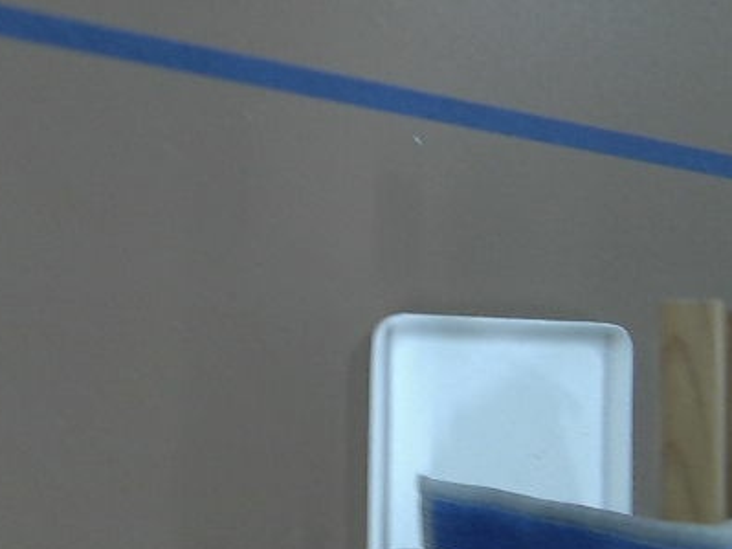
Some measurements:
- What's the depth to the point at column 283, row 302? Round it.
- The point at column 283, row 302 lies at roughly 0.30 m from the camera.
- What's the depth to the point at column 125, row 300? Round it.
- The point at column 125, row 300 lies at roughly 0.28 m from the camera.
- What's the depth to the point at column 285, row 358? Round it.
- The point at column 285, row 358 lies at roughly 0.30 m from the camera.
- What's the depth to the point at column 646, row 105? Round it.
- The point at column 646, row 105 lies at roughly 0.36 m from the camera.
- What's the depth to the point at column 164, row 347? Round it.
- The point at column 164, row 347 lies at roughly 0.29 m from the camera.
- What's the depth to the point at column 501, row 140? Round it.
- The point at column 501, row 140 lies at roughly 0.33 m from the camera.
